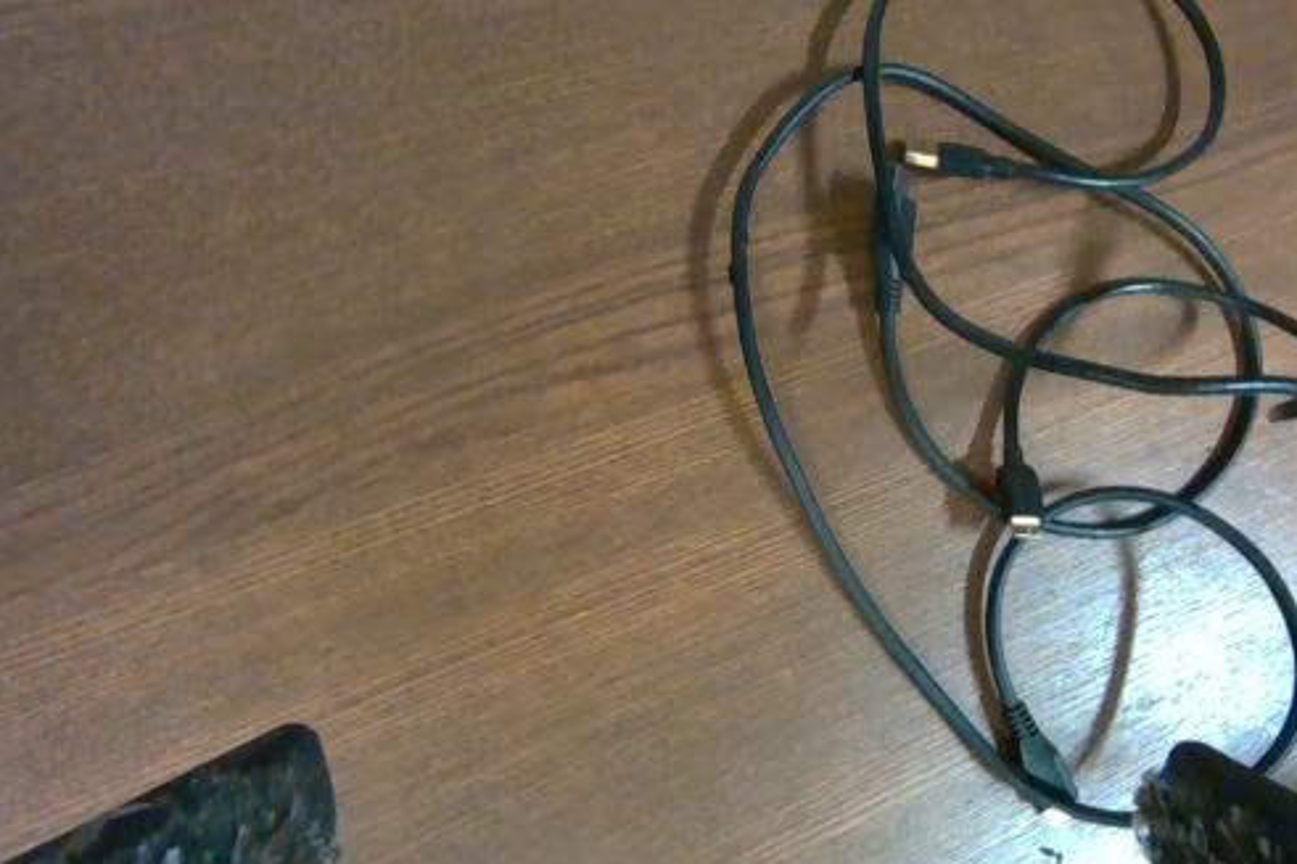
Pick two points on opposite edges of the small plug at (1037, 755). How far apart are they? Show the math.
Physical span ~ 4.1 cm
Edge pixels: (1004, 709), (1069, 799)
Span in pixels = sqrt((1069 - 1004)**2 + (799 - 709)**2) = 111 px
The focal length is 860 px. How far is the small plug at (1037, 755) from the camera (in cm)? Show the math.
Depth = focal length * physical span / span in pixels = 860 * 4.1 / 111 = 31.8 cm
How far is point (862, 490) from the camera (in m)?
0.311
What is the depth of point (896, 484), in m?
0.314
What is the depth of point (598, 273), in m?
0.298
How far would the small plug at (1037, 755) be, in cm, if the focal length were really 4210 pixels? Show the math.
Depth = focal length * physical span / span in pixels = 4210 * 4.1 / 111 = 155.5 cm
